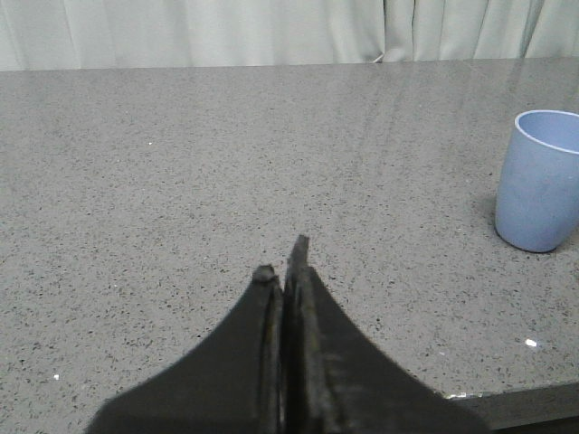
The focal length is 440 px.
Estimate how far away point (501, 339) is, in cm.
31.3
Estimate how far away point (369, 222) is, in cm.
41.9
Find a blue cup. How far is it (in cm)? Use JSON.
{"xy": [541, 186], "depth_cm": 34.5}
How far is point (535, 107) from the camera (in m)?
0.657
